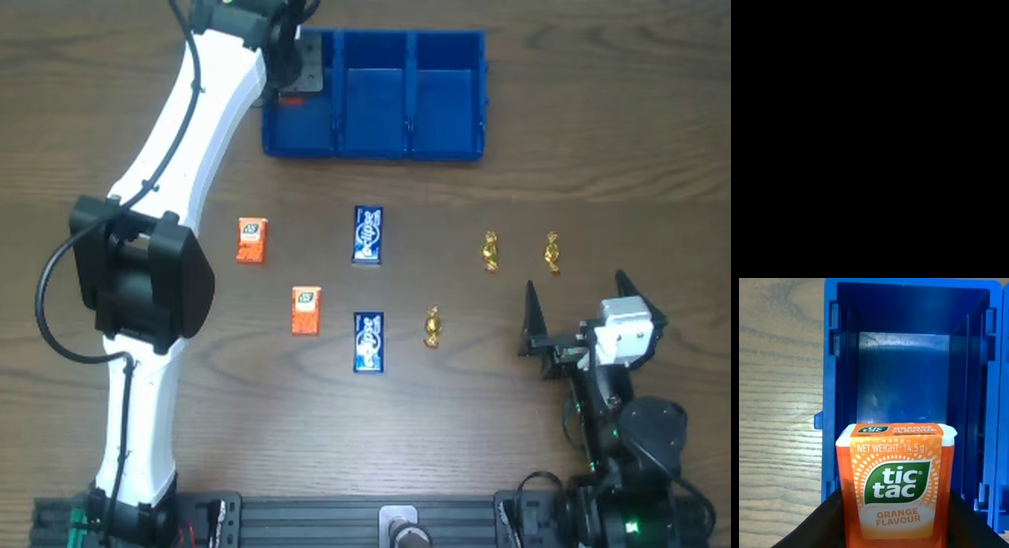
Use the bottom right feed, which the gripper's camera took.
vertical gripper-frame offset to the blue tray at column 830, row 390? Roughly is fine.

3 cm up

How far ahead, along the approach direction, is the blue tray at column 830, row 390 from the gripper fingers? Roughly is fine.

approx. 5 cm

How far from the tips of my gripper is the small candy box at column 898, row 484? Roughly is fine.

approx. 2 cm

